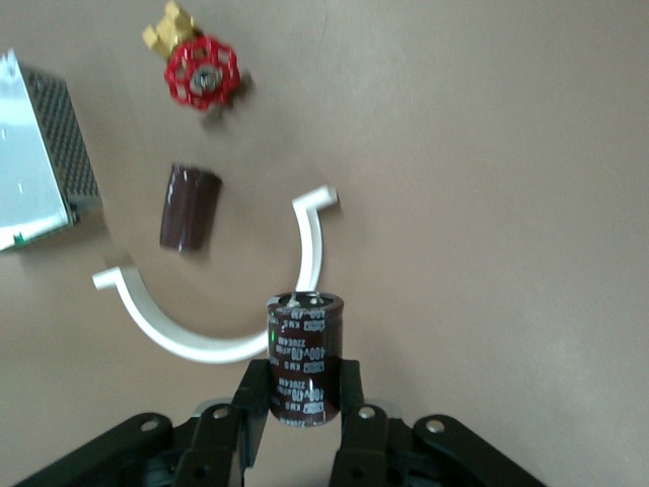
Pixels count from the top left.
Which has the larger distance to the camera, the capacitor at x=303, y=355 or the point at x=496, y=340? The point at x=496, y=340
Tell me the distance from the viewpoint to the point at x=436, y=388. 27.6 cm
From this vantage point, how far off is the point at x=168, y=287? 31.5 cm
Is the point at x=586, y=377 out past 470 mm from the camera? No
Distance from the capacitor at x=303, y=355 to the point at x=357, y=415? 3.5 cm
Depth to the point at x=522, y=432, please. 26.6 cm
